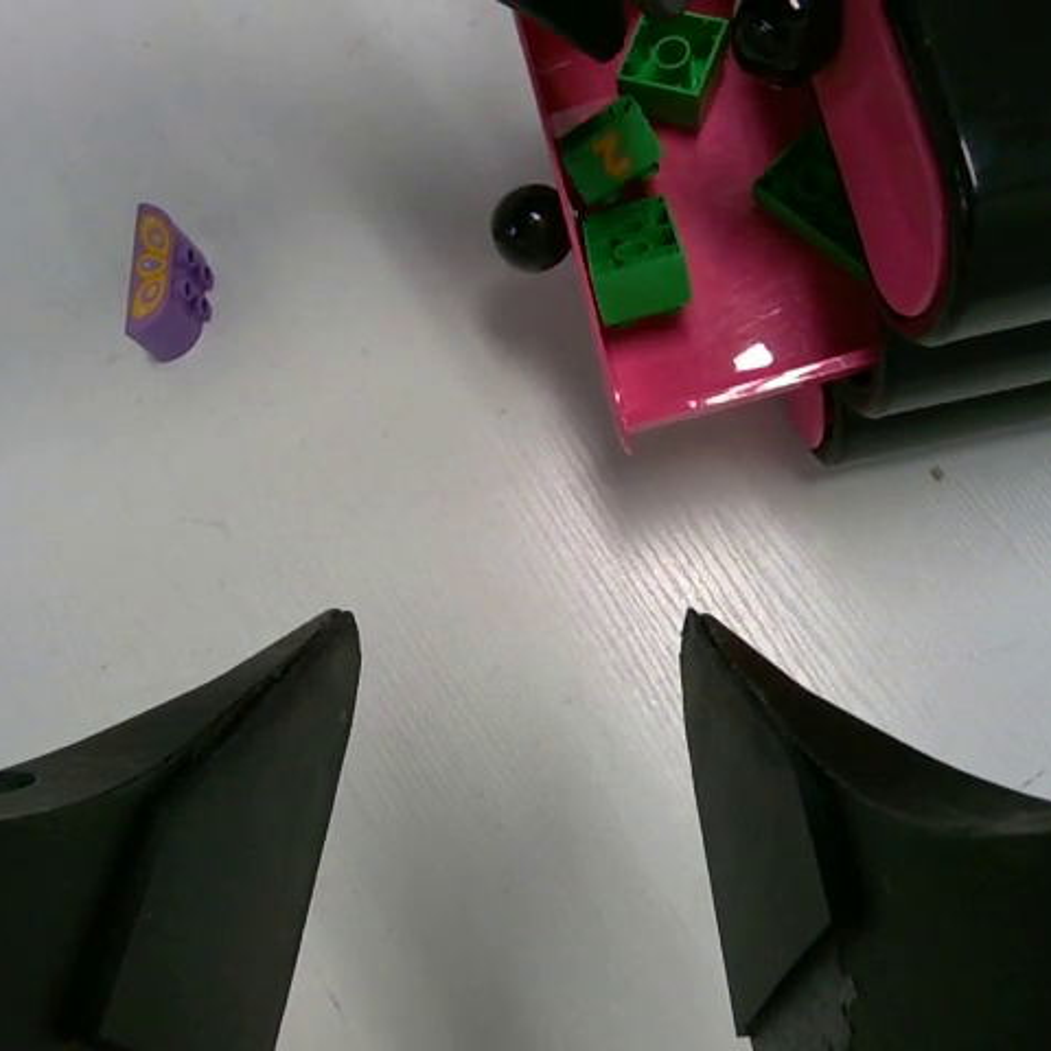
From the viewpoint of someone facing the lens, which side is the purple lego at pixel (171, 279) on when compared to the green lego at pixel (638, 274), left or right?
right
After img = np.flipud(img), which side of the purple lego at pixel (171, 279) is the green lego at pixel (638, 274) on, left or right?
right
